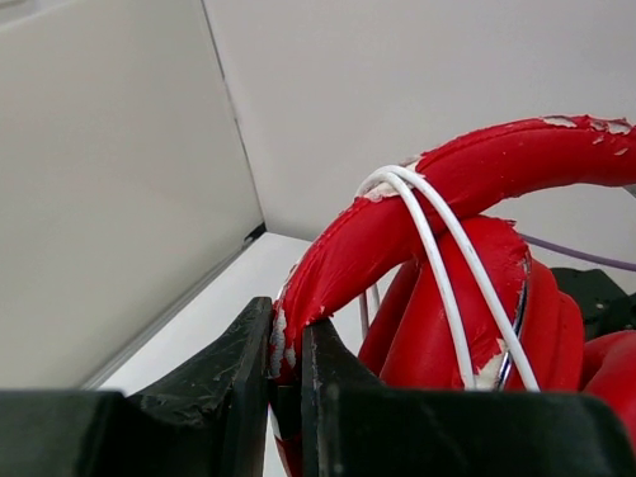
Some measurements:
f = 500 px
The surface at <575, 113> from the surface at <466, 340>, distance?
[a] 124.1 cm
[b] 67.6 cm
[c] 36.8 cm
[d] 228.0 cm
b
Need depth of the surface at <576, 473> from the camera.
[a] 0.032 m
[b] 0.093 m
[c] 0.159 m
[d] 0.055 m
a
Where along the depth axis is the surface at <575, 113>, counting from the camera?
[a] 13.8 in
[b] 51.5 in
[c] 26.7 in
c
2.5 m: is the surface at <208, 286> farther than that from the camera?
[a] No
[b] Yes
a
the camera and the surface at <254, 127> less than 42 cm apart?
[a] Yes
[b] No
b
